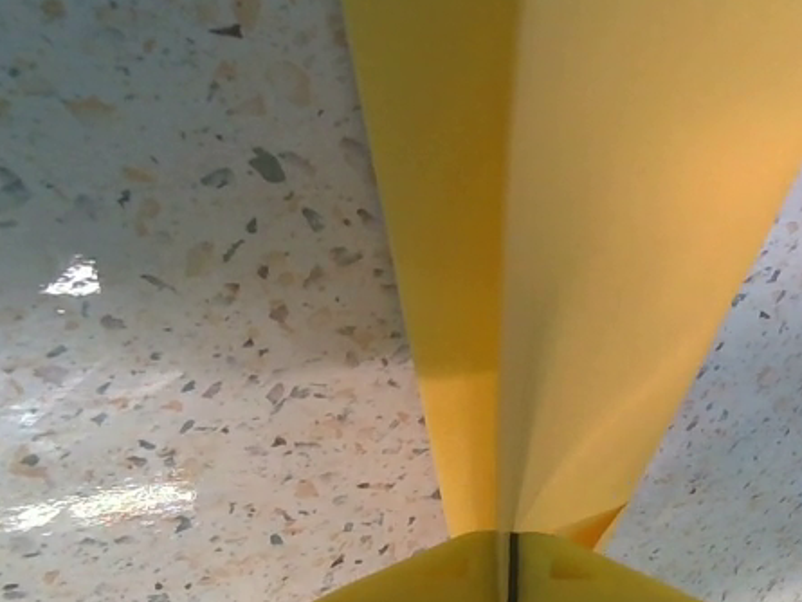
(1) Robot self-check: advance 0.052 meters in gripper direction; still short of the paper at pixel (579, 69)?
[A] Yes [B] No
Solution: B
